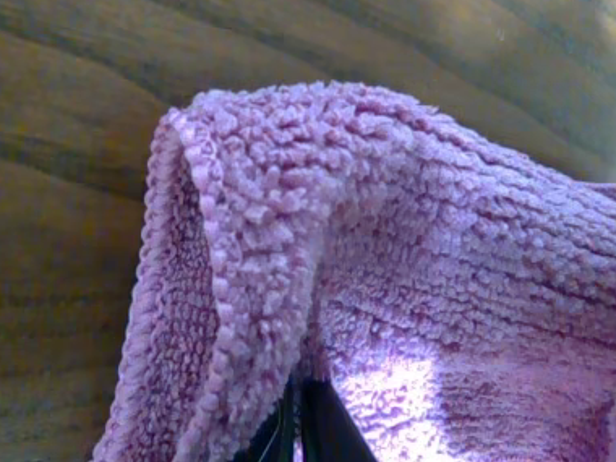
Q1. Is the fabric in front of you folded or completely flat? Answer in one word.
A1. Folded

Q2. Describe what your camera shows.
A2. A fluffy pinkish-purple cloth lies folded over on a brown wood-grain surface, with a dark object at the bottom edge and a bright patch of light on the fabric.

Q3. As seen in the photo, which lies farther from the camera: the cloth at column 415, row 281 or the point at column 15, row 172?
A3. The cloth at column 415, row 281 is further away.

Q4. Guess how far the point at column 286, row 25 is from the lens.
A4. The point at column 286, row 25 sits about 8.2 cm away.

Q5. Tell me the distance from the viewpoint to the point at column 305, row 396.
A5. The camera is 8.5 cm from the point at column 305, row 396.

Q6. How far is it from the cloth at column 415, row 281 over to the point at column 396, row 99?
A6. Around 3.2 cm, point to point.

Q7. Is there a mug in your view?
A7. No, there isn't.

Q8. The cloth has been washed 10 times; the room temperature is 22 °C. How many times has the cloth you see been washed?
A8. The cloth has been washed 10 times.

